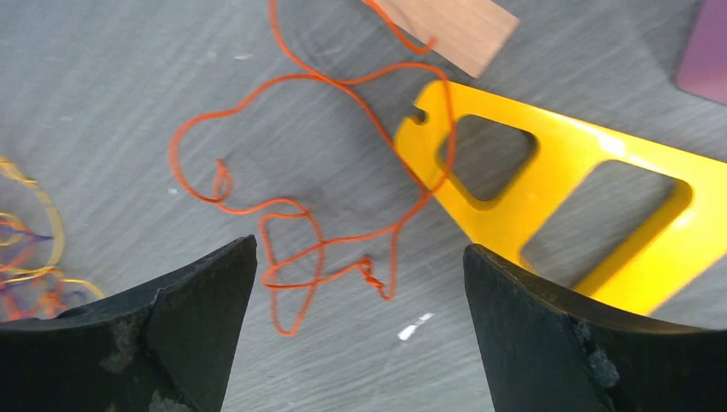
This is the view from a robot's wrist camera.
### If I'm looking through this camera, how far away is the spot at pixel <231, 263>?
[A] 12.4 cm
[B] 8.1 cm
A

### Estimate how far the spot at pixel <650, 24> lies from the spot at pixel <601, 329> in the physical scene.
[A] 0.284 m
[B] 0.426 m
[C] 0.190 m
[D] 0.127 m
D

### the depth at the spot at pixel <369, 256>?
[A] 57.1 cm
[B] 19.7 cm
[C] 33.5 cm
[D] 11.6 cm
B

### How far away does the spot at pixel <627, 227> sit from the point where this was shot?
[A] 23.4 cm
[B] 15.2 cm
B

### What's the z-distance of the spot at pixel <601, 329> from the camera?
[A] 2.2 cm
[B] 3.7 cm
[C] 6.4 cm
C

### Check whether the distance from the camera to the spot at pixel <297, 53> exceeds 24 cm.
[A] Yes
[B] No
B

